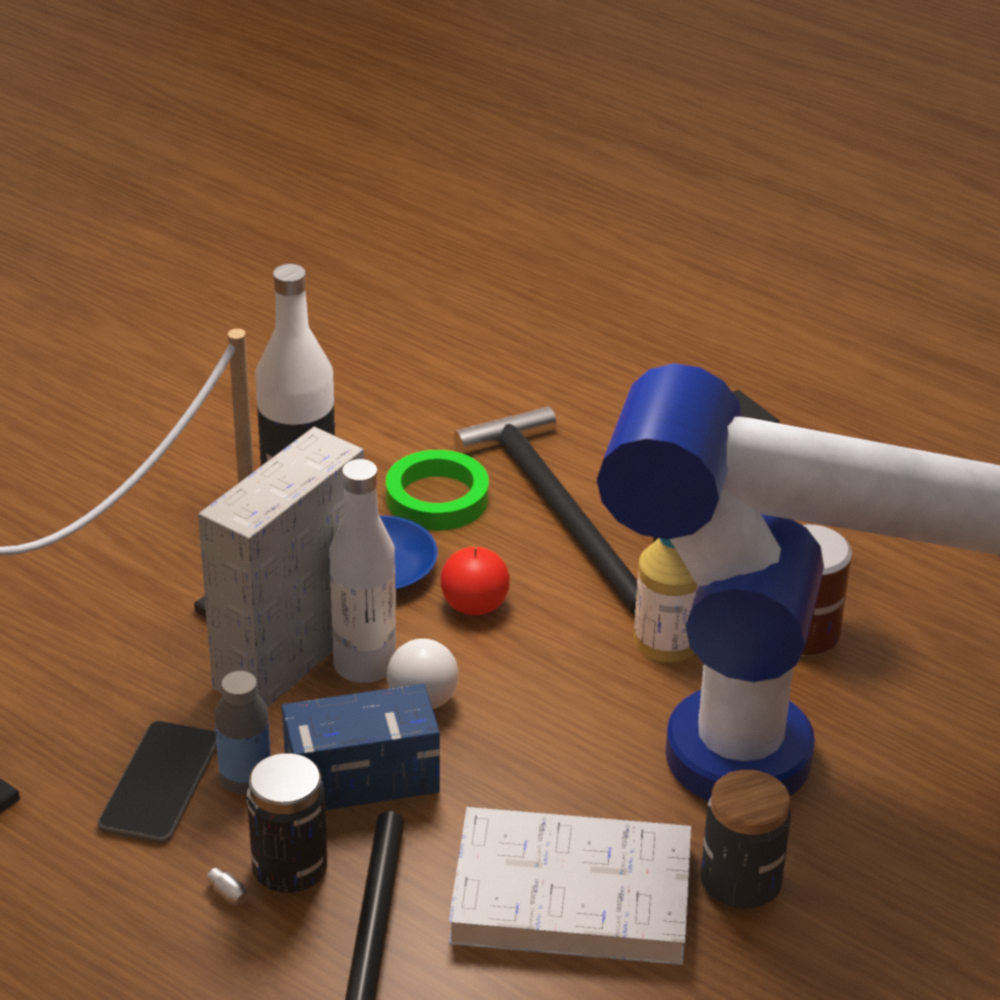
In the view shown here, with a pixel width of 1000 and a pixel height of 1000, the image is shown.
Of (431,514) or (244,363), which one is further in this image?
(431,514)

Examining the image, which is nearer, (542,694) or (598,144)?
(542,694)

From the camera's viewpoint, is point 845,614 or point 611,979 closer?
point 611,979

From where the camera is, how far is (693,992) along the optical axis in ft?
6.317

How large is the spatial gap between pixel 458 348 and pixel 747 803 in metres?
0.867

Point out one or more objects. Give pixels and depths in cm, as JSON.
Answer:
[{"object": "bottle", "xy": [362, 581], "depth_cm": 213.9}, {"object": "ball", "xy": [425, 669], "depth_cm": 214.4}]

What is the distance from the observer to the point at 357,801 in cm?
208.4

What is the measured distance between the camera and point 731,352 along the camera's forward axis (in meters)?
2.663

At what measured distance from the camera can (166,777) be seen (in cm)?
210.1

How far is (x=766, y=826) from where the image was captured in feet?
6.353

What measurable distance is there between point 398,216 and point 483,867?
1.118m

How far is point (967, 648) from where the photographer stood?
2268 mm

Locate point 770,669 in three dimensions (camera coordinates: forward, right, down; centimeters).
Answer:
(199.5, 23.1, 14.5)

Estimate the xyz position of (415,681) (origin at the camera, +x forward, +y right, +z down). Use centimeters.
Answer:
(214.4, -7.7, 16.6)

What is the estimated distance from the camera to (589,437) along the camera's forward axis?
253.0 centimetres

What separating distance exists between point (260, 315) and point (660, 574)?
2.399ft

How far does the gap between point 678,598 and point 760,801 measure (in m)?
0.295

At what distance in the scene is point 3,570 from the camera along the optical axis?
233.8cm
